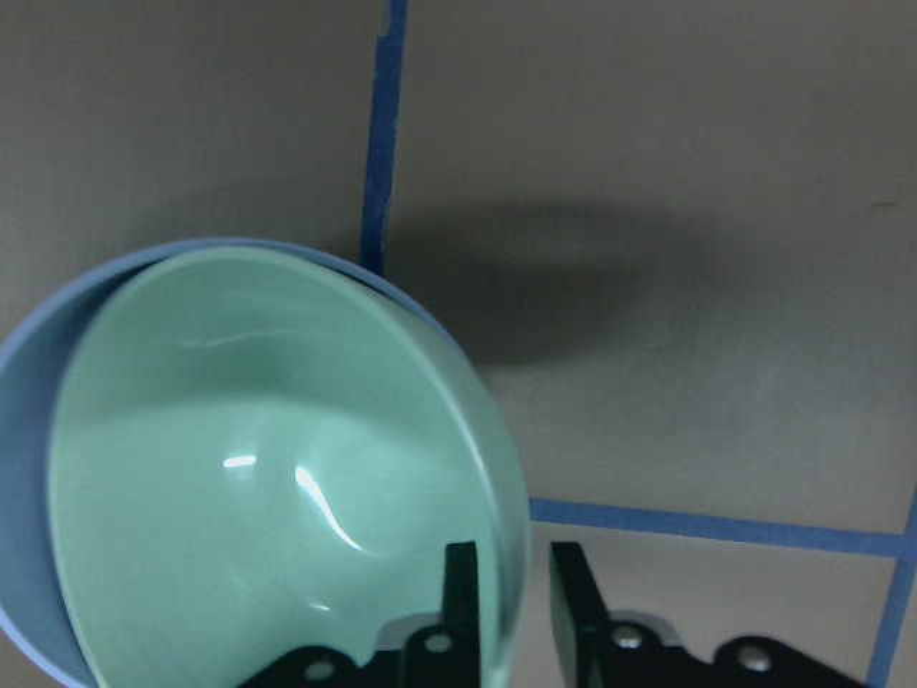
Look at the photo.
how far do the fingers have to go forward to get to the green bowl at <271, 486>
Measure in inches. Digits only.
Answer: 3.3
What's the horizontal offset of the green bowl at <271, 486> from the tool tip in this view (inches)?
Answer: 3.3 left
